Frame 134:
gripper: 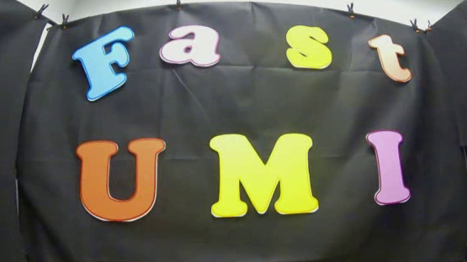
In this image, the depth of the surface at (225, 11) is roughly 100.5 centimetres.
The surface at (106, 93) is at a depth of 86.6 centimetres.
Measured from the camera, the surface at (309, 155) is 81.1 centimetres away.
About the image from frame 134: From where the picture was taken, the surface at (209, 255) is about 68.3 centimetres away.
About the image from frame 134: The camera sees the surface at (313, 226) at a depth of 72.7 centimetres.
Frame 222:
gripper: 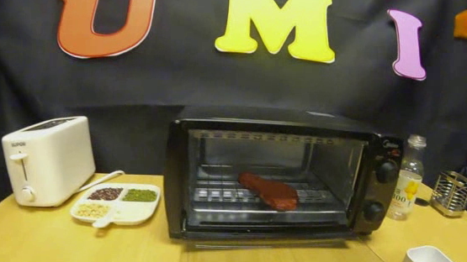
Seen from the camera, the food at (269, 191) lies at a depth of 40.0 centimetres.
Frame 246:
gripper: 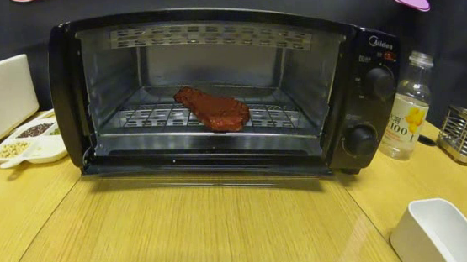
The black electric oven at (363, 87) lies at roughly 22.3 centimetres from the camera.
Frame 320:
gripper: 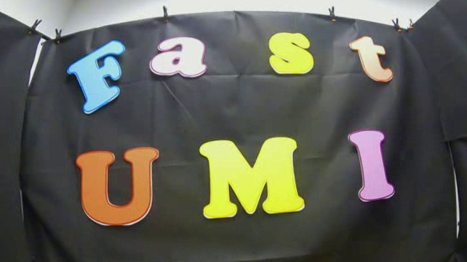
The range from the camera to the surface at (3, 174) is 64.2 centimetres.
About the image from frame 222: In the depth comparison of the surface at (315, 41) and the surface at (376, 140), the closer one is the surface at (376, 140).
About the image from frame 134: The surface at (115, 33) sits 94.9 centimetres from the camera.
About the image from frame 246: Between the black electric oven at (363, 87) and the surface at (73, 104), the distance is 26.4 centimetres.
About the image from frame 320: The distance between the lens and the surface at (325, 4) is 125.2 centimetres.
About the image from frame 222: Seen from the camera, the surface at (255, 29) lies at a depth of 65.8 centimetres.
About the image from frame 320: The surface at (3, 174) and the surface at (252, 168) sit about 85.3 centimetres from each other.
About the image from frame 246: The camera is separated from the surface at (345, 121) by 24.1 centimetres.
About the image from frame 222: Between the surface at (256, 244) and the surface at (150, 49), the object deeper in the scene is the surface at (150, 49).
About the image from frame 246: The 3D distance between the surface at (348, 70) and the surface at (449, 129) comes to 32.6 centimetres.
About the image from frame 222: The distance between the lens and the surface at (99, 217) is 35.8 centimetres.
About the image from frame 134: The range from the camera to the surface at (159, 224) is 71.6 centimetres.
